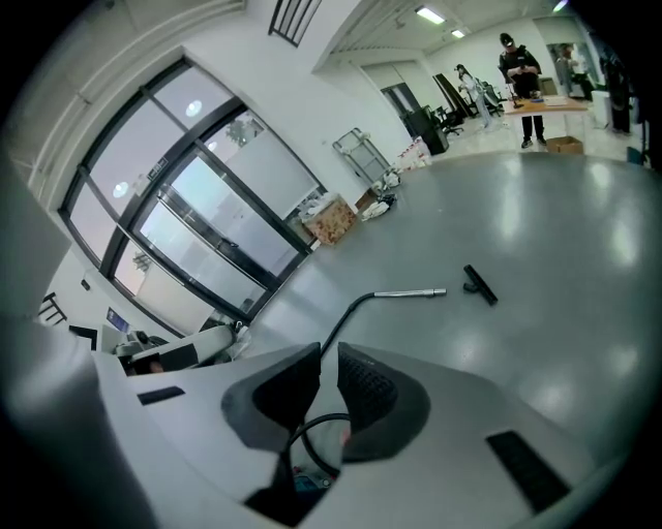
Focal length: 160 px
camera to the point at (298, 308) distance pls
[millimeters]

1674 mm, roughly.

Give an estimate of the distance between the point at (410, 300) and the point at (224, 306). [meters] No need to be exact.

Just about 2.44 m.

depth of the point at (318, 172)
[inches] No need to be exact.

82 in.

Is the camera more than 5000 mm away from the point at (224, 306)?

no

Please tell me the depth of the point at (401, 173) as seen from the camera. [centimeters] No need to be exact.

243 cm or so.

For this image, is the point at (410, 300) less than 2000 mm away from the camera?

yes

